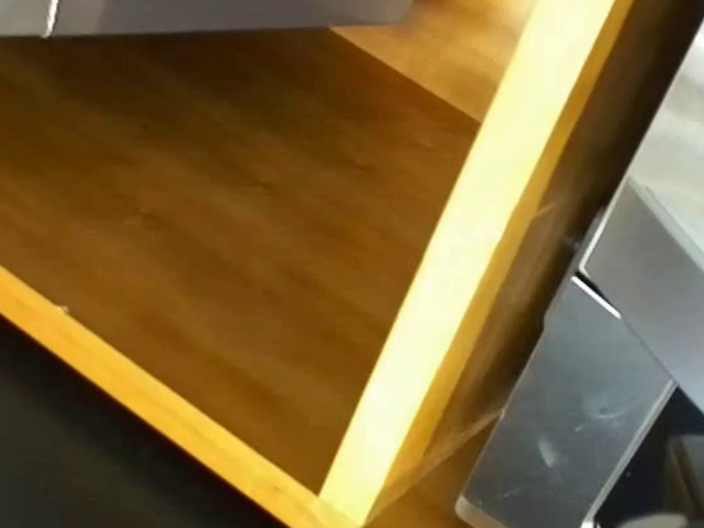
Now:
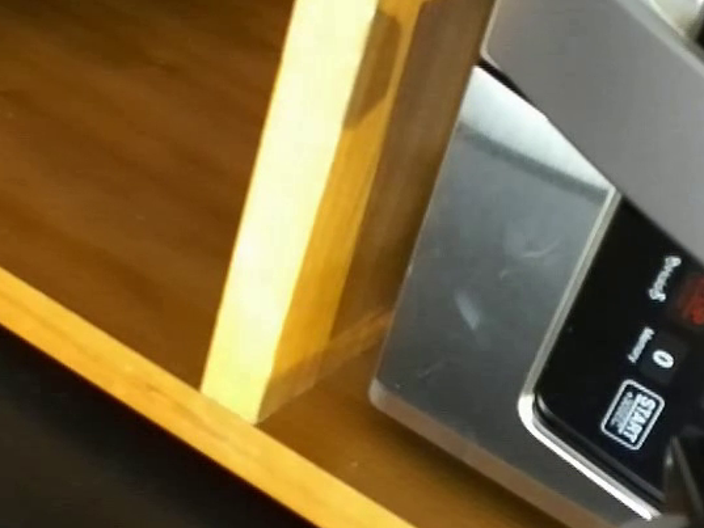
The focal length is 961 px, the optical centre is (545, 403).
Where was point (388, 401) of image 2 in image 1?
[471, 514]
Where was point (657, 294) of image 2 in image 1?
hidden
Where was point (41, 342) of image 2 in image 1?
[186, 444]
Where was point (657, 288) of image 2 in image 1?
hidden
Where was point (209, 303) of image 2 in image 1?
[320, 415]
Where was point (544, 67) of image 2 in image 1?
[630, 291]
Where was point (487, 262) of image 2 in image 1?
[566, 418]
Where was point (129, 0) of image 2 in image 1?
[238, 120]
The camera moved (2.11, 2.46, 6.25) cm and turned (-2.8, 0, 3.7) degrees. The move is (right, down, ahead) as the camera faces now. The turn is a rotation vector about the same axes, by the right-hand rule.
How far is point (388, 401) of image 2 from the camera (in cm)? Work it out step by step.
In image 1: (471, 514)
Lens distortion: small
Corrected for the turn = (471, 514) rotated by (2.8, 0, -3.7) degrees = (477, 471)
Disparity in x = 477 - 388 = 89 px
Pixels from centre = 477 - 545 = -68 px
Depth = (focal length * move right - pixels from centre * move ahead) / disparity = (961 * 2.11 - (-68) * 6.25) / 89 = (2027.71 - (-425)) / 89 = 2452.71 / 89 = 27.6 cm
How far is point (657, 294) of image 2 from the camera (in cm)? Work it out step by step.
In image 1: hidden, so can't triangulate
Depth by eye ≈ 22.5 cm
